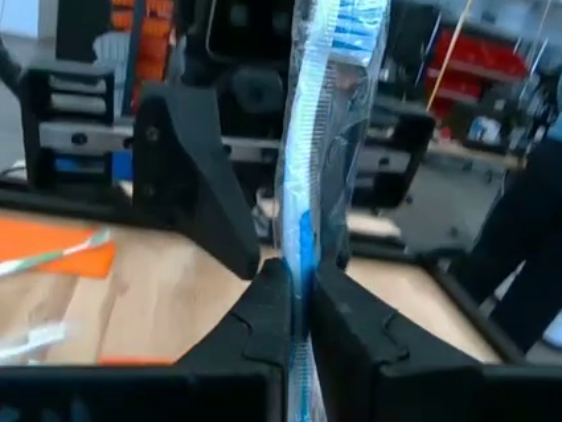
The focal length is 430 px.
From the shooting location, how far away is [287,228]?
4.04 inches

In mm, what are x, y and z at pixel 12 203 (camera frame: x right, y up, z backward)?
(-383, 11, -581)

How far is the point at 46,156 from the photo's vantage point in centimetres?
17.0

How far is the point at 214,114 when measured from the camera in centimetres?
16.5

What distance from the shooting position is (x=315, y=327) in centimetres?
8.9

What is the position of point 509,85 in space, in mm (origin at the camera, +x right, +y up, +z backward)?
(2222, 1229, -4280)

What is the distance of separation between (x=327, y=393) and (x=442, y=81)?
460.6 centimetres

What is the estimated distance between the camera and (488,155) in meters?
2.557

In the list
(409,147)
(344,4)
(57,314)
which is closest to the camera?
(344,4)

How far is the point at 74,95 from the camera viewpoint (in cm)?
16.5

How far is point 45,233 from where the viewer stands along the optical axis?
55.3 cm

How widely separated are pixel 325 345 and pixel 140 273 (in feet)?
1.628

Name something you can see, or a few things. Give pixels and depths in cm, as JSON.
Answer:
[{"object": "toothbrush", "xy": [320, 109], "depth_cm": 10.4}]

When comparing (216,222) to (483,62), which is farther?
(483,62)

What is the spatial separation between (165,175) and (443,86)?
14.845 ft

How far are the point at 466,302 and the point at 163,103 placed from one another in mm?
620

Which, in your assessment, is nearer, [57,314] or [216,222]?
[216,222]

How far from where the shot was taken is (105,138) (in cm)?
17.3
